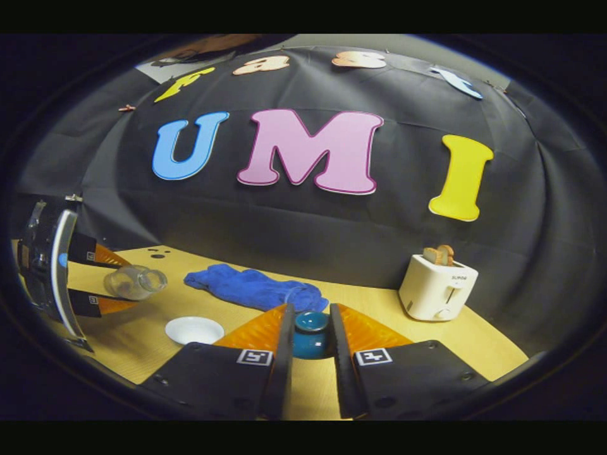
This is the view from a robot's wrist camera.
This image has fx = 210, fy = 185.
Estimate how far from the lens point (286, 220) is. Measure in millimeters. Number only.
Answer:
579
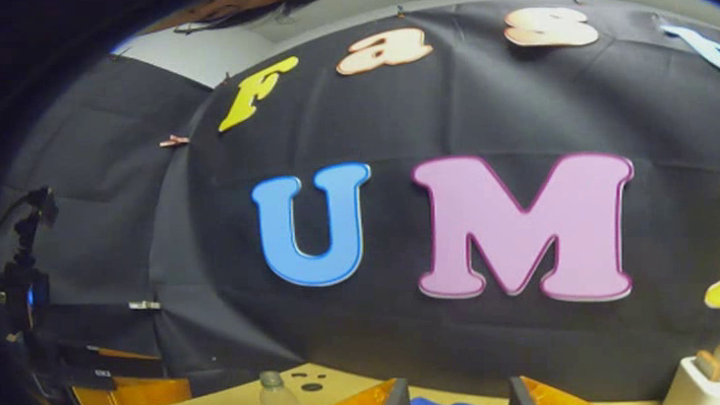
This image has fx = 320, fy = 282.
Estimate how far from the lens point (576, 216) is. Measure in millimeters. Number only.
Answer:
426
